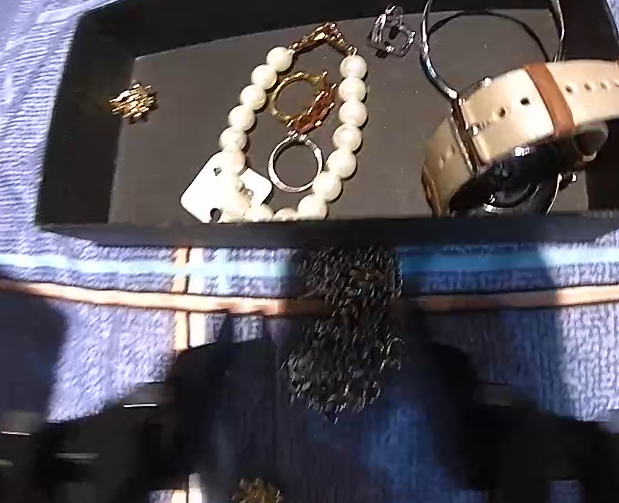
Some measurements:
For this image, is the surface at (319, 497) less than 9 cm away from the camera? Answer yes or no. no
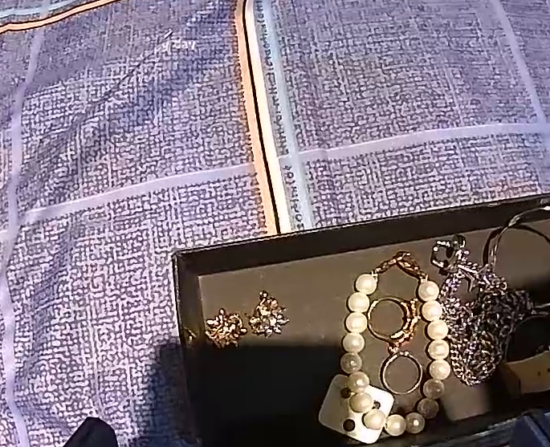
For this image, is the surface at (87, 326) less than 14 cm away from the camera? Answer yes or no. no
